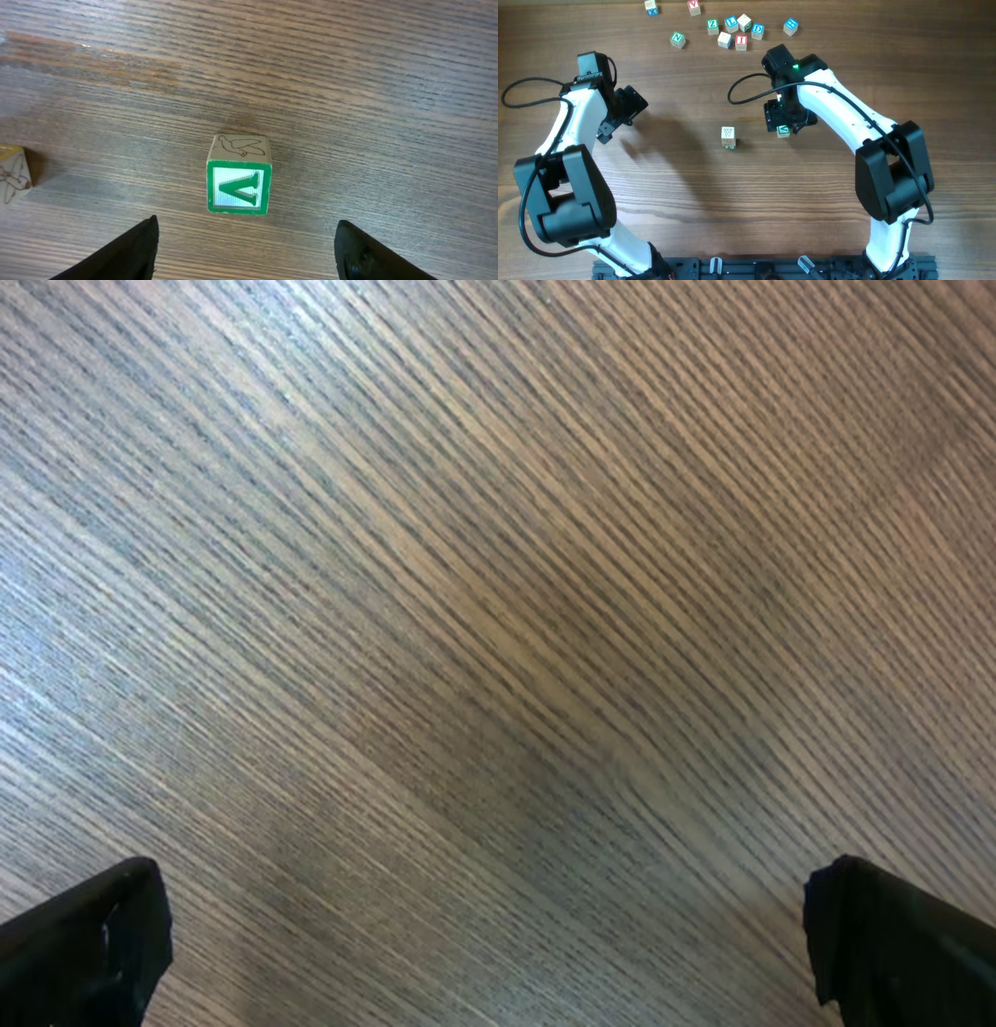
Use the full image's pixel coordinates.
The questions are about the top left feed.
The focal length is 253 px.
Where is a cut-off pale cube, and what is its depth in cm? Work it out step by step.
Position in the image: (12, 175)
Endpoints: (16, 145), (16, 199)
Span in pixels = 199 - 145 = 54 px
Actual span ≈ 3.2 cm
Depth = focal length × actual span / span in pixels = 253 × 3.2 / 54 = 15.0 cm
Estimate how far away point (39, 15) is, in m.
0.12
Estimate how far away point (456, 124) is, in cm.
13.4
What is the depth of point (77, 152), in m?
0.15
